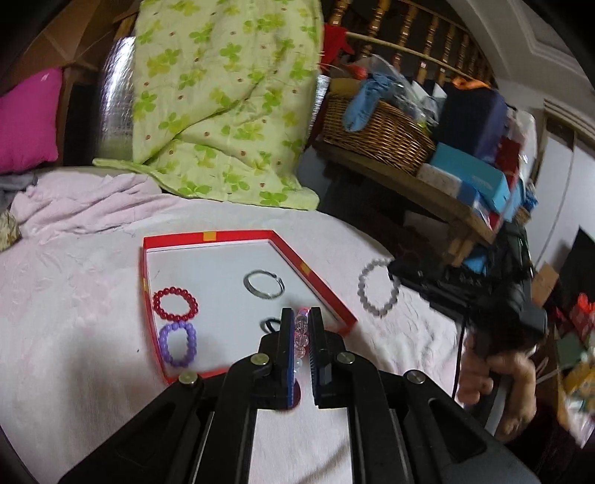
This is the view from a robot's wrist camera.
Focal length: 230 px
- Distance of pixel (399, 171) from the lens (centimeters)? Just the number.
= 63.7
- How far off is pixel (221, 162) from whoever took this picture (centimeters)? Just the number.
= 74.4
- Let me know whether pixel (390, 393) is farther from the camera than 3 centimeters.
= Yes.
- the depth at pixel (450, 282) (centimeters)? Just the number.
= 16.3
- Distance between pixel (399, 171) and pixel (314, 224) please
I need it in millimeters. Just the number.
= 325
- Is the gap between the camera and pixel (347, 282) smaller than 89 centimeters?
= Yes.
